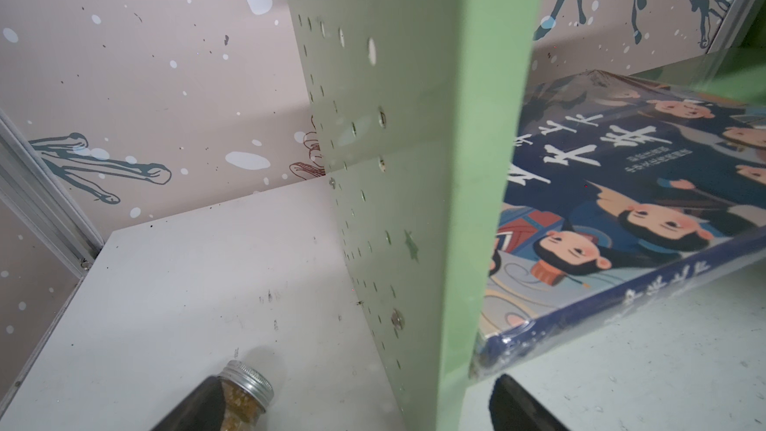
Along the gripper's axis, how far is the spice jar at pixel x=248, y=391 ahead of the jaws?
7.1 centimeters.
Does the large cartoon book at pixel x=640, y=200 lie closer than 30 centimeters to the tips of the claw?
Yes.
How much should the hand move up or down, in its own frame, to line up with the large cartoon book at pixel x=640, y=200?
Up by 3.8 centimeters.
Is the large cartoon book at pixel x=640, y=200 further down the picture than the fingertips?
No.
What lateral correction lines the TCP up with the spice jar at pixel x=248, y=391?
Left by 7.2 centimeters.
